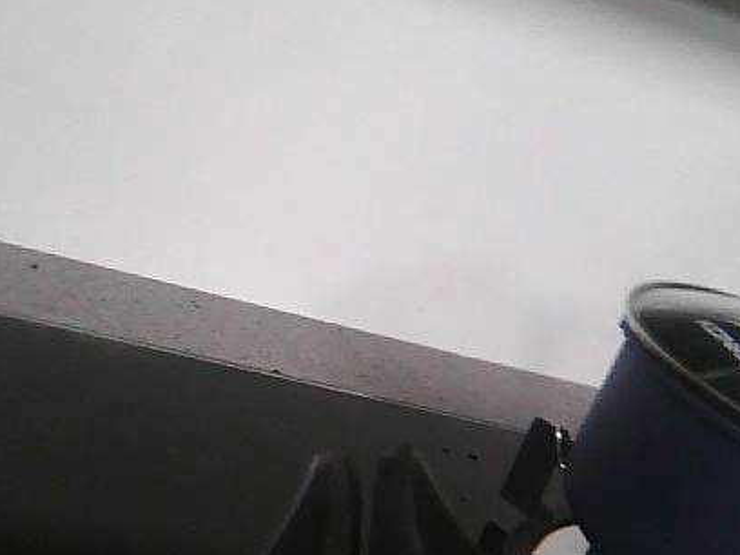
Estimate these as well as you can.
Prompt: Say how much deeper the spot at pixel x=443, y=164 sits than the spot at pixel x=327, y=427.
Response: 0.079 meters.

Prompt: For the spot at pixel x=383, y=494 and the spot at pixel x=126, y=69, which is farther from the camera?
Response: The spot at pixel x=126, y=69.

Prompt: depth from camera for the spot at pixel x=387, y=262
Response: 0.611 meters.

Prompt: Estimate how far from the lens the spot at pixel x=387, y=146 is.
Response: 0.574 meters.

Prompt: Quick one: depth of the spot at pixel x=419, y=438?
Response: 0.521 meters.

